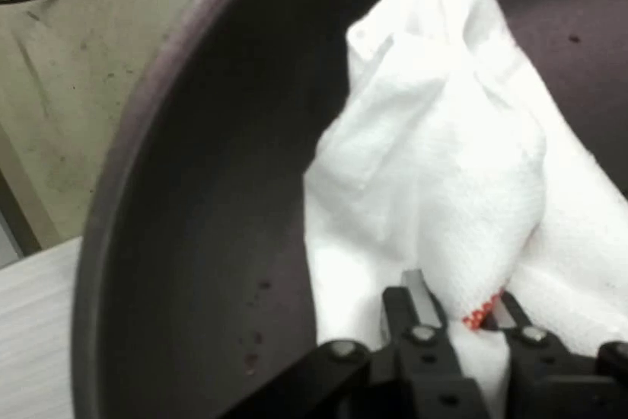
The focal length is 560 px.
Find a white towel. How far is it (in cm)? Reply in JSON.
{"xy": [459, 188], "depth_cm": 13.9}
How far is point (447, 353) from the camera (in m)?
0.12
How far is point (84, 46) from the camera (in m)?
1.09
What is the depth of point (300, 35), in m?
0.16
